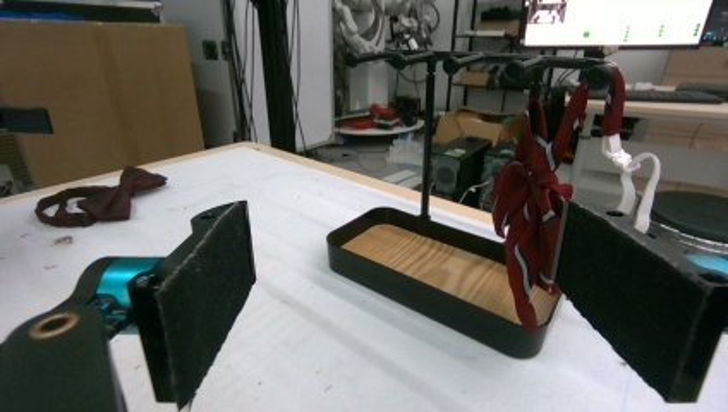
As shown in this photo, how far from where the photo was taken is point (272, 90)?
1.456 metres

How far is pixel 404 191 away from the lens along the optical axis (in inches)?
22.37

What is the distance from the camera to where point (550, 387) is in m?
0.237

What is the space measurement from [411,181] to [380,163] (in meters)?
0.727

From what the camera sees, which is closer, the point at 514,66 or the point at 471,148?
the point at 514,66

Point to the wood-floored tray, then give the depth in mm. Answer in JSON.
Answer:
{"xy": [430, 261], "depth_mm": 350}

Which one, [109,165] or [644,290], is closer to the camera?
[644,290]

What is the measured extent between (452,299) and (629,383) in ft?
0.396

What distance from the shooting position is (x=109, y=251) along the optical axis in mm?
382

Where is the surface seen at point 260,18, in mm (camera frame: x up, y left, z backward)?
(684, 382, -1358)

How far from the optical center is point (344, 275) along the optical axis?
0.342 m

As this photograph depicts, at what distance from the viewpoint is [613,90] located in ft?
0.687

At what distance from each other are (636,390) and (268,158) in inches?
23.02

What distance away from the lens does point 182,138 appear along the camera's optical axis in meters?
1.932

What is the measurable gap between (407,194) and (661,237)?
80.2 cm

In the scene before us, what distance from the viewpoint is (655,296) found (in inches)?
2.64

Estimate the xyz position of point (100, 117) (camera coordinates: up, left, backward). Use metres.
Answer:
(0.392, 1.185, -1.661)
